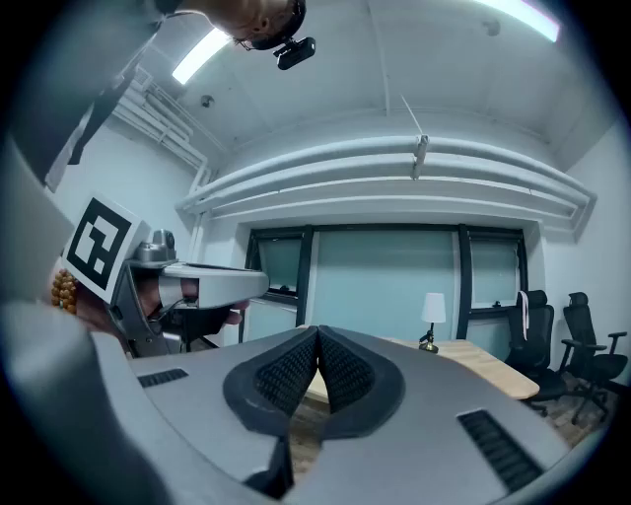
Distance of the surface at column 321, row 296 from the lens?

1.63 m

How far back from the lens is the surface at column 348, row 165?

1.03 m

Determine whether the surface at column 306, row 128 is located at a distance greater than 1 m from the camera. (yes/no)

yes

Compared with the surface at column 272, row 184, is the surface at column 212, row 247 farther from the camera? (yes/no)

yes

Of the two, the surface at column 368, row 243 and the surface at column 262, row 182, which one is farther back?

the surface at column 368, row 243

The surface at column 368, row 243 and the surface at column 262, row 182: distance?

1.24 m

